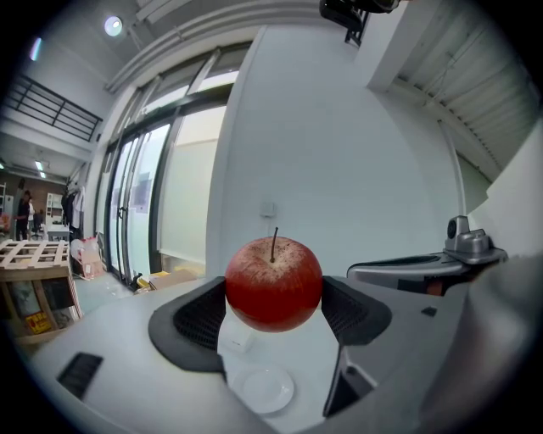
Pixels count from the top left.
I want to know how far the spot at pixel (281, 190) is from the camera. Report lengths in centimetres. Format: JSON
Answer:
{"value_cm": 70.6}
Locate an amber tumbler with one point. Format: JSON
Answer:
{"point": null}
